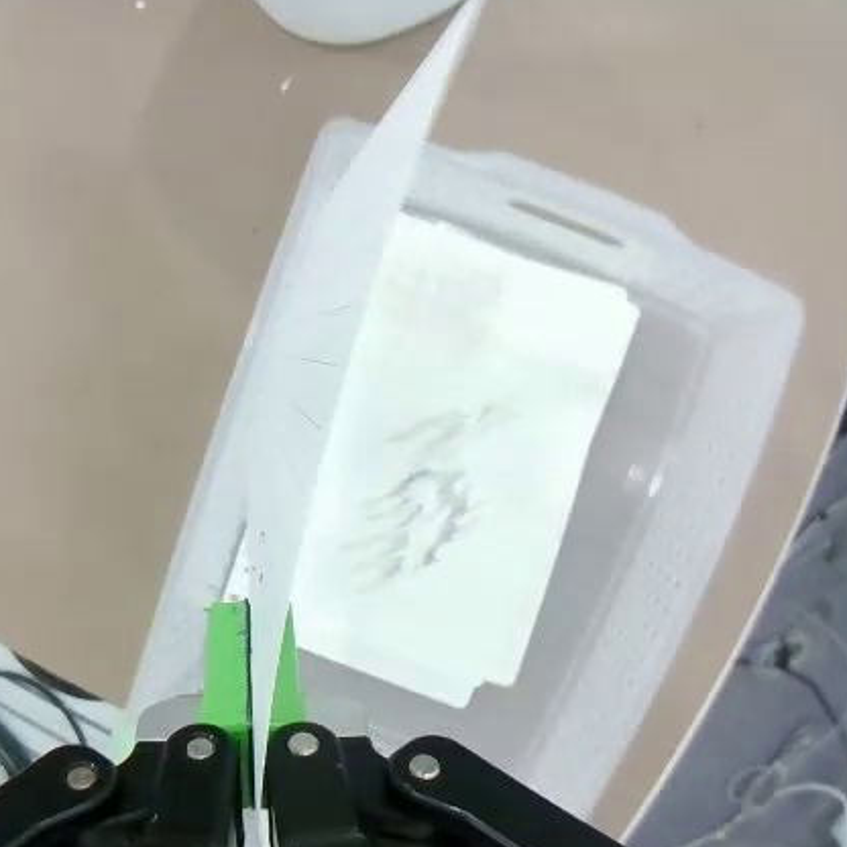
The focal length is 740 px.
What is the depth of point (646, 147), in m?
0.324
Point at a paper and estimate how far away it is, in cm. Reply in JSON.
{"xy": [487, 357], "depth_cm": 34.8}
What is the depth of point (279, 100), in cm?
35.1
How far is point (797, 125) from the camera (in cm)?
30.7
